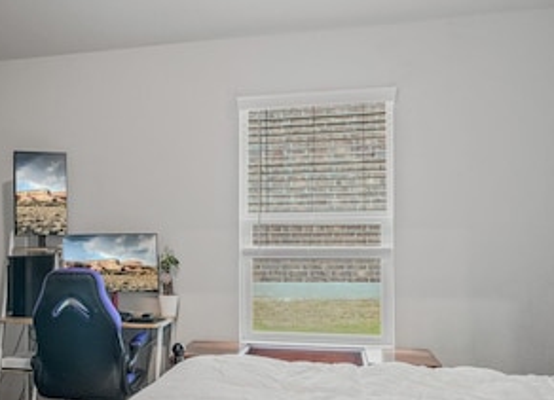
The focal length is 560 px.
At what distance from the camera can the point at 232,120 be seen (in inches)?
149

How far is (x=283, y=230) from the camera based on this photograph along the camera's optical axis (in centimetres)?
377

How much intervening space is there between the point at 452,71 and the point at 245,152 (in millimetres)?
1367

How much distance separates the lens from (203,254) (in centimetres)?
375

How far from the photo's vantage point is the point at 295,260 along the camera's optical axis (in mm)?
3753

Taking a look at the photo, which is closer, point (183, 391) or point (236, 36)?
point (183, 391)

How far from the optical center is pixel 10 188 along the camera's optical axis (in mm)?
3946

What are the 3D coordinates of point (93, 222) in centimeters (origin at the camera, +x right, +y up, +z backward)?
(-133, -17, -387)

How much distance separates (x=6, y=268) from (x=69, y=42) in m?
1.65

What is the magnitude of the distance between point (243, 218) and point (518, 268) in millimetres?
1711

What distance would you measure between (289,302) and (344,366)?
1.50 m

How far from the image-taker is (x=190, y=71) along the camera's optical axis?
3865 mm

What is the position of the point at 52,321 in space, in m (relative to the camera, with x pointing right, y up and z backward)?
(-1.22, -0.66, -2.83)

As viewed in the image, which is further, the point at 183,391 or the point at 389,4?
the point at 389,4

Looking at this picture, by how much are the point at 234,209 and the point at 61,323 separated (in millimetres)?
1397

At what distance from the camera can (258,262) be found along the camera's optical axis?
12.4 feet

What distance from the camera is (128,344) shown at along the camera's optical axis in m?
3.20

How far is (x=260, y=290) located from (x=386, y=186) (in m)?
1.07

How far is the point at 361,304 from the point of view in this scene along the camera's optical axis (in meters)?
3.65

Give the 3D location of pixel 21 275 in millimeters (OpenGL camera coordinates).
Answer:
(-1729, -514, -3544)
